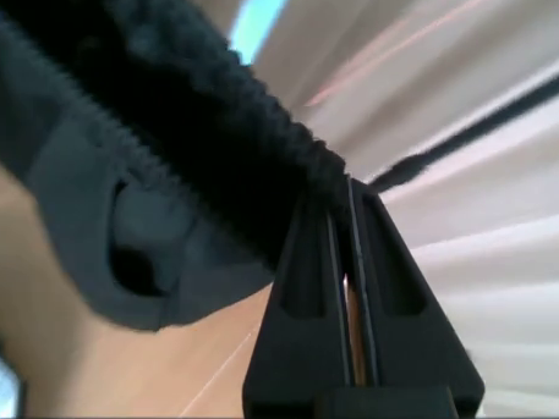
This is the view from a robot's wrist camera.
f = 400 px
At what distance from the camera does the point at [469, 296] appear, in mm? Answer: approximately 1023 mm
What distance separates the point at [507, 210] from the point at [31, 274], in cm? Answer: approximately 113.5 cm
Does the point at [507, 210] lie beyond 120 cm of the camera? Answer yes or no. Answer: no
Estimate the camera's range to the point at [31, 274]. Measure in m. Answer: approximately 1.069 m
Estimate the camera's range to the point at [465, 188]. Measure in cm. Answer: approximately 81.5 cm
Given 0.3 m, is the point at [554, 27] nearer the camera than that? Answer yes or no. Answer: no
